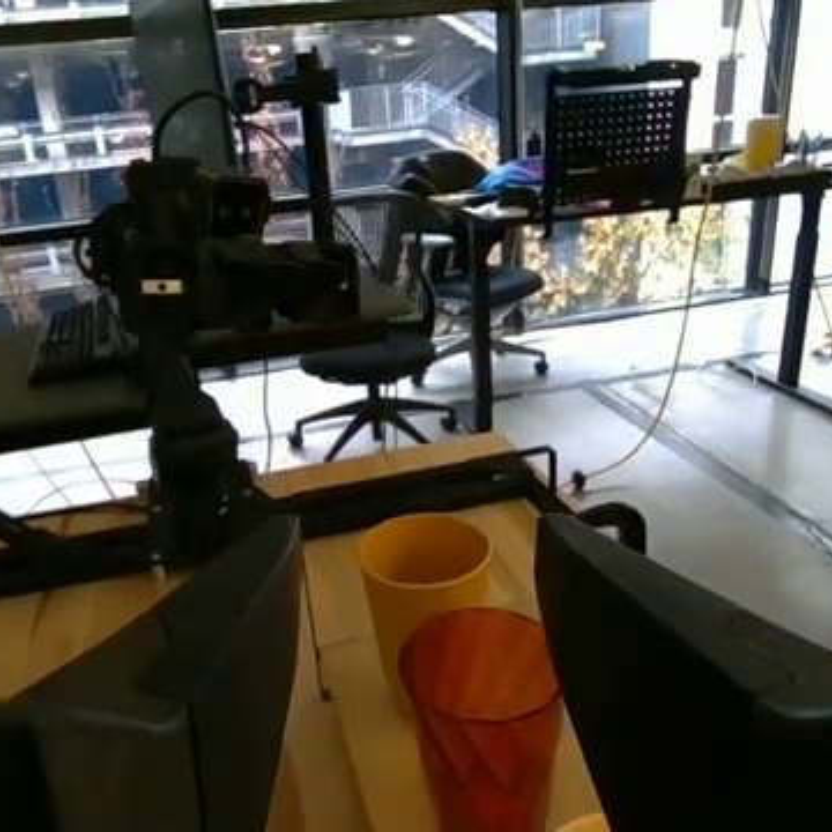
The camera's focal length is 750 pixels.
fingertip plane to the red cup seen at column 477, row 678	25.4 cm
sideways alignment to the red cup seen at column 477, row 678	right: 5.9 cm
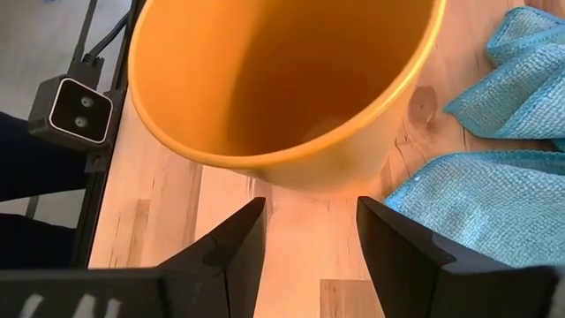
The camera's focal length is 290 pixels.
fingertip plane to the mug seen at column 274, row 79	4.7 cm
sideways alignment to the mug seen at column 274, row 79	left: 1.7 cm
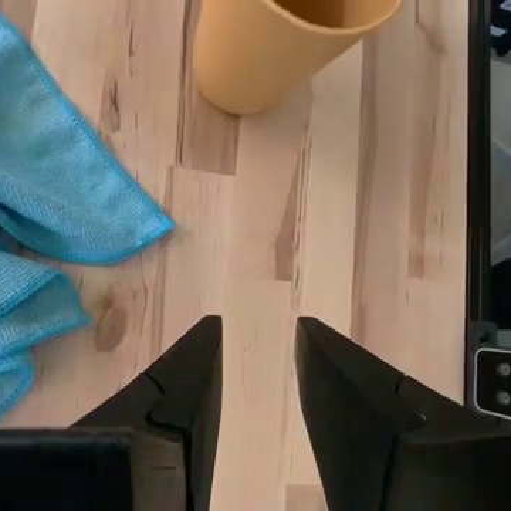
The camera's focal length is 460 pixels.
fingertip plane to the cup seen at column 267, row 41	13.3 cm
sideways alignment to the cup seen at column 267, row 41	right: 0.9 cm
